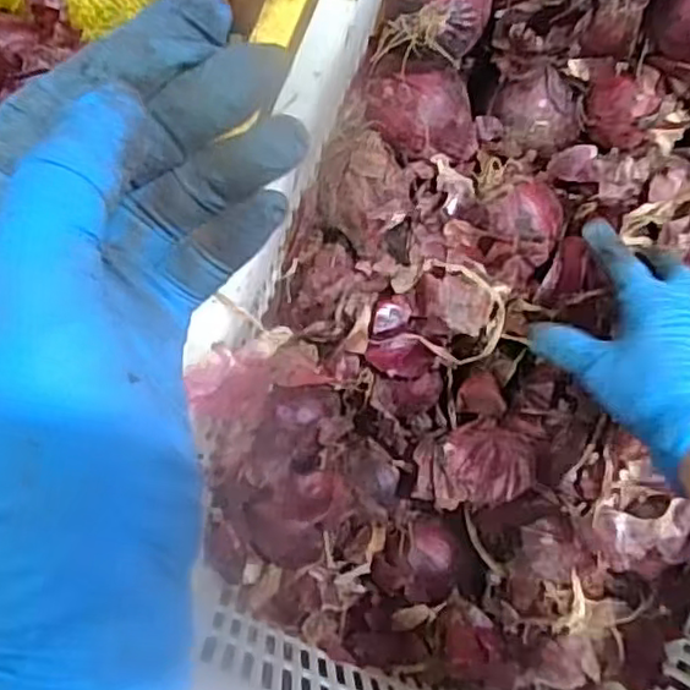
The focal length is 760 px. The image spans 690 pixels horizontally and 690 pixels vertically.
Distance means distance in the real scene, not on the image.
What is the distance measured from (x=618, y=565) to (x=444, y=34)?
390 mm

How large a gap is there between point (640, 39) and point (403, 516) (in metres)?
0.375

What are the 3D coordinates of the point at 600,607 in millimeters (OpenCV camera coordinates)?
(196, 203, 594)

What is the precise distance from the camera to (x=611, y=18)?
532mm

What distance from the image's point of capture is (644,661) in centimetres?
57.4

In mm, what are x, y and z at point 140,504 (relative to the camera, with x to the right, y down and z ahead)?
(-44, 34, 161)

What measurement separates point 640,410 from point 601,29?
10.91 inches

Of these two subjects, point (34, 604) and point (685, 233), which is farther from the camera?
point (685, 233)

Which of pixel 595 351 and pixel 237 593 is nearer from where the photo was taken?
pixel 595 351

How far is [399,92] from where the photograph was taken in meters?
0.530

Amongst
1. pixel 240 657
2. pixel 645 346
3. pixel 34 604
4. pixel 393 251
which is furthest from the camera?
pixel 393 251

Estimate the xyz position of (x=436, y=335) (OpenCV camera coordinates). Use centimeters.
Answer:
(6.4, -0.6, 54.7)

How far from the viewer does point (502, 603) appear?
1.879ft

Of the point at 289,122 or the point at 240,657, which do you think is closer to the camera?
the point at 289,122

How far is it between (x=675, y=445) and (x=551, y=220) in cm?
19.9

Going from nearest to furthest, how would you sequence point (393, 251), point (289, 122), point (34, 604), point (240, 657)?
point (34, 604)
point (289, 122)
point (240, 657)
point (393, 251)

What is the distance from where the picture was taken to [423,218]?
0.546 metres

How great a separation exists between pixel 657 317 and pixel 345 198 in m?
0.214

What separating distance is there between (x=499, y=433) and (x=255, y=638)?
22.6 centimetres

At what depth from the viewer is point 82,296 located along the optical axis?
155 mm

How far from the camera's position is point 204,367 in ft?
1.306

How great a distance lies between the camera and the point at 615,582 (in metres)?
0.623

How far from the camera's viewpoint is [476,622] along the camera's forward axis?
1.870 feet
